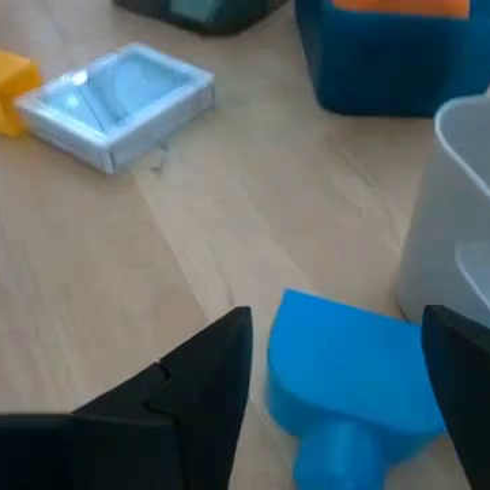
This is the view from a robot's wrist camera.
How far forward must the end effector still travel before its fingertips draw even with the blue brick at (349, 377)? 16 millimetres
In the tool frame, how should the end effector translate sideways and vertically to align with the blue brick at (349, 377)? 6 millimetres to the right and 28 millimetres down
